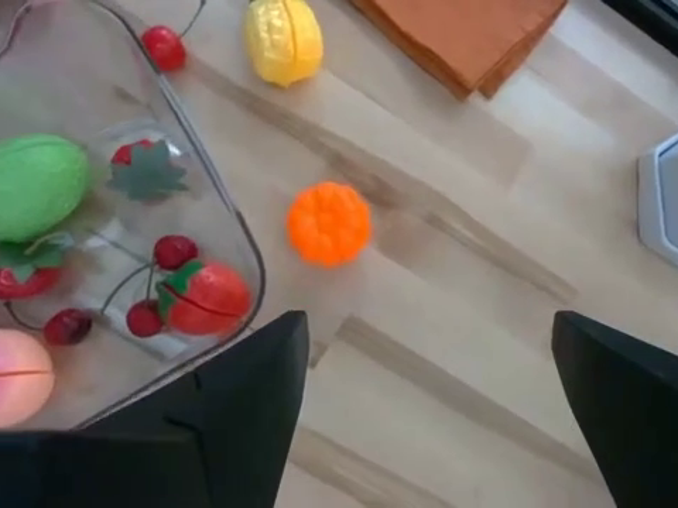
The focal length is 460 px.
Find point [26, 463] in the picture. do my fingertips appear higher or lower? Higher.
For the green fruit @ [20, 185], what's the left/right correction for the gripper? Left by 21.1 centimetres.
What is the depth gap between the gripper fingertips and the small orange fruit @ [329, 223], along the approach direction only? 16.8 centimetres.
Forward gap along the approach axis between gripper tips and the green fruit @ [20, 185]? 13.9 centimetres.
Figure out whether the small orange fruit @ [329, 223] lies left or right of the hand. Left.
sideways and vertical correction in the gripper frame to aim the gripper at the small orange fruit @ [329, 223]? Left by 5.4 centimetres, then down by 2.4 centimetres.
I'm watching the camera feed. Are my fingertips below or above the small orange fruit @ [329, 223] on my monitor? Below.
